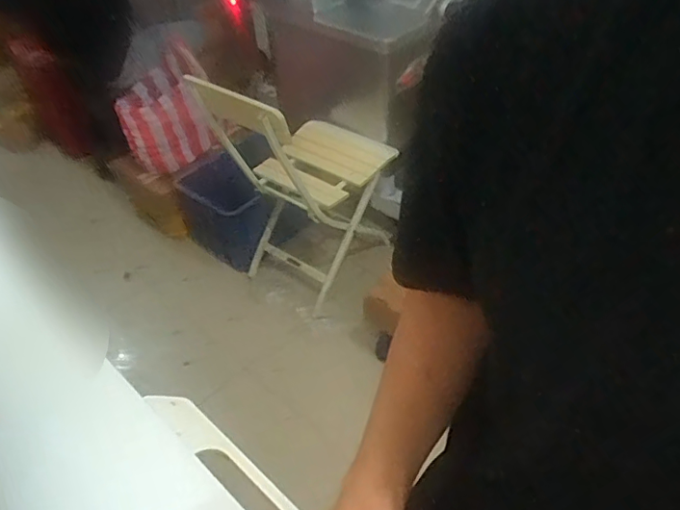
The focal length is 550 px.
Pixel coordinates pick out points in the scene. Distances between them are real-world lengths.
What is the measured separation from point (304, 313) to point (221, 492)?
4.468 feet

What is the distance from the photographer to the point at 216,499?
1.617 feet

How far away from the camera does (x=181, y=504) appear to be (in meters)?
0.49

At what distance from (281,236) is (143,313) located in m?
0.56

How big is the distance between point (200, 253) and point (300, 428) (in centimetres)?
77.2

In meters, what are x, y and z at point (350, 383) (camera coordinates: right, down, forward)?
(0.033, 0.424, 1.803)

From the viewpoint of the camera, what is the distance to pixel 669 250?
15.76 inches

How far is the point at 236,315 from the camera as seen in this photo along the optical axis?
1880 mm

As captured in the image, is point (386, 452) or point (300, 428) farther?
point (300, 428)

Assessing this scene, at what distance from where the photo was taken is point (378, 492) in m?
0.39

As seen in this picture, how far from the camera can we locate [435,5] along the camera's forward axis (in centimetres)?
163.1

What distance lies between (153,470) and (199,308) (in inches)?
57.48

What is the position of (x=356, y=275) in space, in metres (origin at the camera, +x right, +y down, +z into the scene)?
(0.059, 0.072, 1.896)

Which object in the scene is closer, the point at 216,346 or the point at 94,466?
the point at 94,466

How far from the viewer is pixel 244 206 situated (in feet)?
6.17

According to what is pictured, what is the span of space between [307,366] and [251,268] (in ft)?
1.38

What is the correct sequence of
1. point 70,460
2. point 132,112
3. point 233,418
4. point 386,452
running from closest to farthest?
1. point 386,452
2. point 70,460
3. point 233,418
4. point 132,112

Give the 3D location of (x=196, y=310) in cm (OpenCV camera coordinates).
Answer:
(-51.1, 19.6, 193.6)

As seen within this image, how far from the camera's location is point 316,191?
5.533 feet

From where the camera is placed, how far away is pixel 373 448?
0.42 m

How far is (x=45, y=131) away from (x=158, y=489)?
6.415 feet

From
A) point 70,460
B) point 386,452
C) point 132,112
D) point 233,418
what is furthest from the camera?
point 132,112
